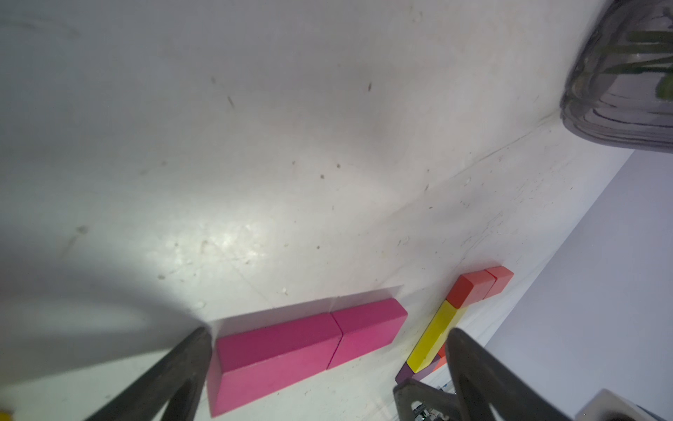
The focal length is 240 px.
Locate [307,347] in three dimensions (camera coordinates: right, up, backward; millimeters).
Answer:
(-11, -64, -115)

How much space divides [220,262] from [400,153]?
0.083 m

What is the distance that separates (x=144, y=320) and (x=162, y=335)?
0.034 feet

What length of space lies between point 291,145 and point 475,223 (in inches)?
6.81

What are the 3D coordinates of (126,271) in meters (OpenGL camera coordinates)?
(-0.059, -0.017, -0.068)

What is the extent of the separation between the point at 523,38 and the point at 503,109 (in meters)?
0.032

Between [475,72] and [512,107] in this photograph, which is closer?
[475,72]

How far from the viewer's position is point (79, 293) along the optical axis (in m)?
0.065

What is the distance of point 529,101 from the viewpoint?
0.143m

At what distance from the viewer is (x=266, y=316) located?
109 mm

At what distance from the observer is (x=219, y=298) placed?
90 millimetres

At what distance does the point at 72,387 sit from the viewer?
0.076 m

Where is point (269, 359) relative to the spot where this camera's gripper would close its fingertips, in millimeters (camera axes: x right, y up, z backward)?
(-27, -12, -8)

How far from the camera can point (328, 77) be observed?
0.235 feet

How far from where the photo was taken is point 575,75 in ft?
0.507

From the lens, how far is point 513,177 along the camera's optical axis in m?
0.186

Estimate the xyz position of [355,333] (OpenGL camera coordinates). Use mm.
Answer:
(14, -67, -134)

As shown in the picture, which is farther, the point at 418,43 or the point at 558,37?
the point at 558,37

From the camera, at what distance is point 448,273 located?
0.694 ft

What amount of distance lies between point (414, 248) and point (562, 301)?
0.612m

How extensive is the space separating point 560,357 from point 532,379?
0.290ft

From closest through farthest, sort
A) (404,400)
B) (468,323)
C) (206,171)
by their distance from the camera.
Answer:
(206,171) → (404,400) → (468,323)

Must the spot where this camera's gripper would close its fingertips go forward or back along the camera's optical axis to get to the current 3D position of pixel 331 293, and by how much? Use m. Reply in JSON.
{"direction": "forward", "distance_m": 0.032}

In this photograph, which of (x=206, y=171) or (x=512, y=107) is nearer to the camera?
(x=206, y=171)

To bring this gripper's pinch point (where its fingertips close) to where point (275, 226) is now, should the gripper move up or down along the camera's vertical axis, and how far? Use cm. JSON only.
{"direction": "up", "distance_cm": 4.4}

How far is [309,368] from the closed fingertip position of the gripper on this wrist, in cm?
4.4

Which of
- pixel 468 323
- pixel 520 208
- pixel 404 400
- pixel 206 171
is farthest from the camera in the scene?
pixel 468 323
